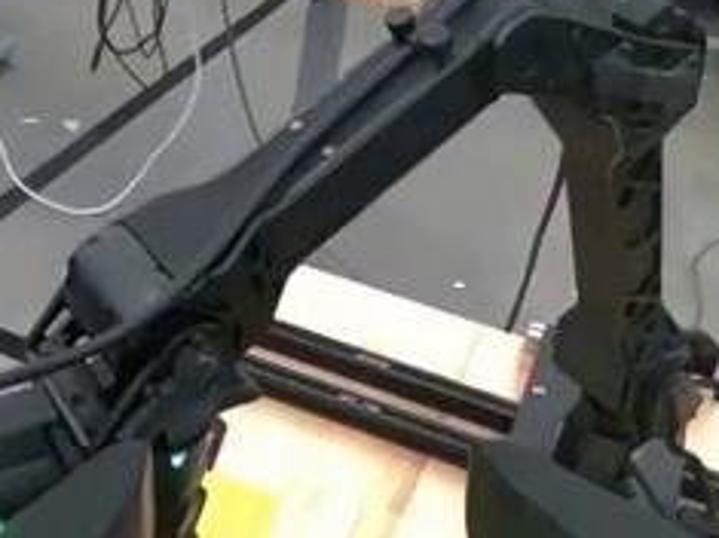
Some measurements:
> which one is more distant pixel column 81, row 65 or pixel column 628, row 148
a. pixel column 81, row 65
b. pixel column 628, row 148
a
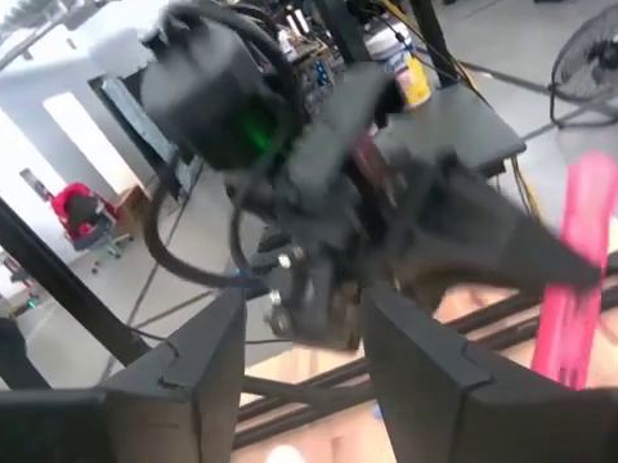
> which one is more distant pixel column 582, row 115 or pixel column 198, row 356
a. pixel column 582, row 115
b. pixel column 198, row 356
a
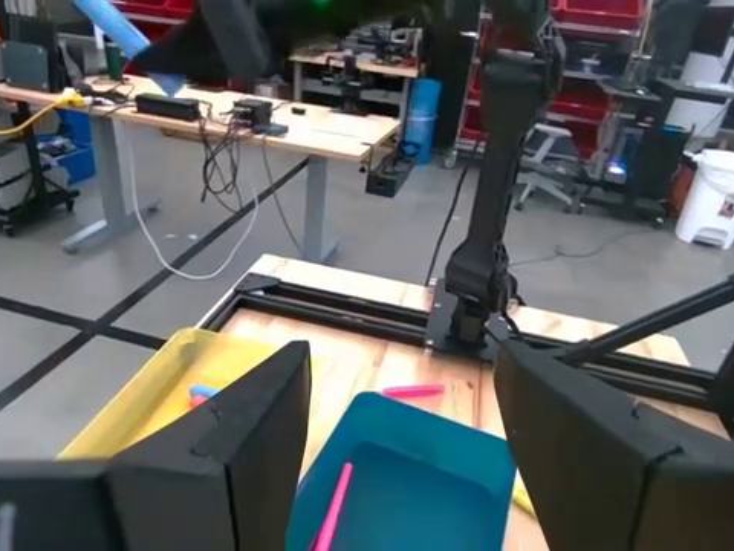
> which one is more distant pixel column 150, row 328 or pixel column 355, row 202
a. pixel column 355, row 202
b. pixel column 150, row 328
a
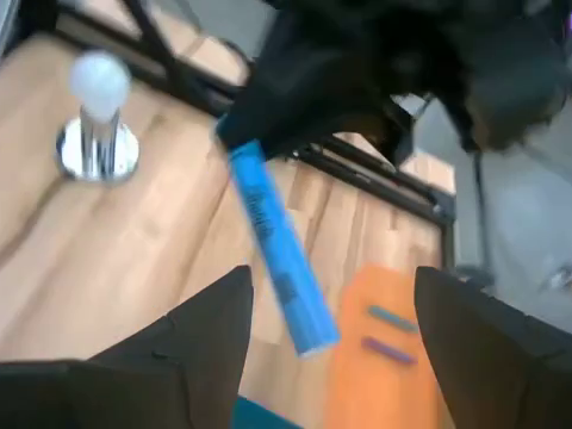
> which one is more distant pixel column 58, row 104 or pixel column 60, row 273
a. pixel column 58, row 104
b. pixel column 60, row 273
a
